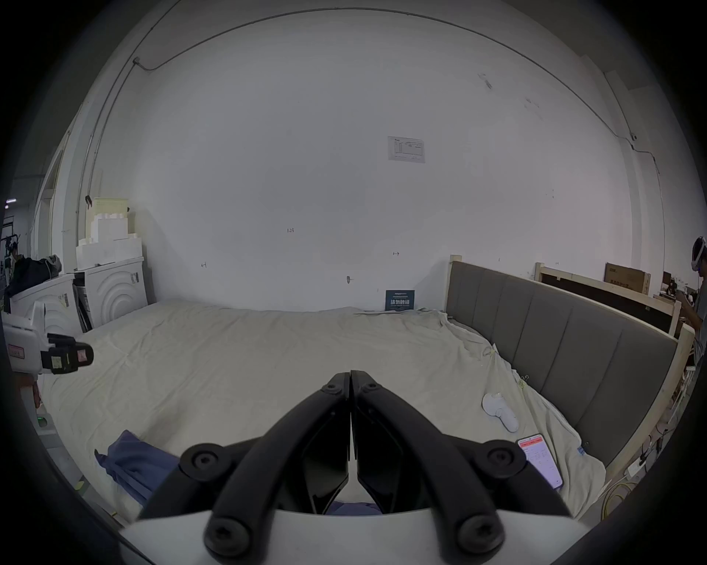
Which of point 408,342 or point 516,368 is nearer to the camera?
point 516,368

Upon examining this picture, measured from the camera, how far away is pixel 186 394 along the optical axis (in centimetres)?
40.6

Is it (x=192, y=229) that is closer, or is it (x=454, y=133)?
(x=454, y=133)

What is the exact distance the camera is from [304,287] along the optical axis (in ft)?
3.96

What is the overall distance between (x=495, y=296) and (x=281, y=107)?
156.1cm

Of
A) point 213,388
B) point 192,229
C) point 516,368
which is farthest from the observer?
point 192,229

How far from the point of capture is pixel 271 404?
1.479 ft

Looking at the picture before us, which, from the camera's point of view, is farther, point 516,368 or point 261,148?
point 261,148

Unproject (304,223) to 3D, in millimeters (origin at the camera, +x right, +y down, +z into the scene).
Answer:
(-281, -340, 1137)

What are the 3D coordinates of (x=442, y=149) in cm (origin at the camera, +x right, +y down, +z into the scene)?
(54.4, -82.8, 104.6)

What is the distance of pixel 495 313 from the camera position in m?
0.66

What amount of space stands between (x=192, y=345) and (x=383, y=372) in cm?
74.0

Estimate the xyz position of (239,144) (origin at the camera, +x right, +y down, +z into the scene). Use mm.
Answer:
(-727, -888, 1014)

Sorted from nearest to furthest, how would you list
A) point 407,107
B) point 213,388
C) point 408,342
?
point 213,388, point 408,342, point 407,107

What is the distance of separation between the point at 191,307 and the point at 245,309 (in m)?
0.39

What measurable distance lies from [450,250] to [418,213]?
29.5cm

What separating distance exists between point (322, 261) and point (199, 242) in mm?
868

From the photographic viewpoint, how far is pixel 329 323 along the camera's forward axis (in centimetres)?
98.2

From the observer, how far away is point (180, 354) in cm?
57.7

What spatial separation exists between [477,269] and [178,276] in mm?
1872

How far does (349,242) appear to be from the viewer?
116.4cm

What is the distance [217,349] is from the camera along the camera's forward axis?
662 mm

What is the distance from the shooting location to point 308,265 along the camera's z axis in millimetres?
1185
